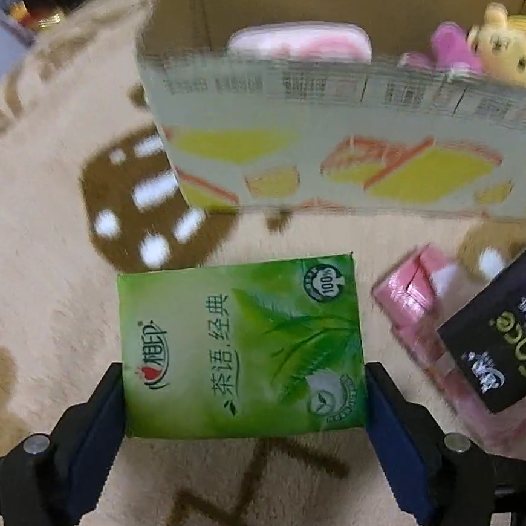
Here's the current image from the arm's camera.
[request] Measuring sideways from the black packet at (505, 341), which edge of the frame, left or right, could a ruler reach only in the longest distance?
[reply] Left.
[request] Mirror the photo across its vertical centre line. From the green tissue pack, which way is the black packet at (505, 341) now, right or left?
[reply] Left.
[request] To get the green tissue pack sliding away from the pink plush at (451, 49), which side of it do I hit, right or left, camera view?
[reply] Right.
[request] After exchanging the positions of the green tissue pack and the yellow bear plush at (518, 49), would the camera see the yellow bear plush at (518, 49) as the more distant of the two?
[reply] No.
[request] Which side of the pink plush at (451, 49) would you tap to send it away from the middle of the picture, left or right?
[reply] Left.
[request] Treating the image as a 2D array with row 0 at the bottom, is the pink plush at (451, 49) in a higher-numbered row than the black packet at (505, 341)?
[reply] Yes.
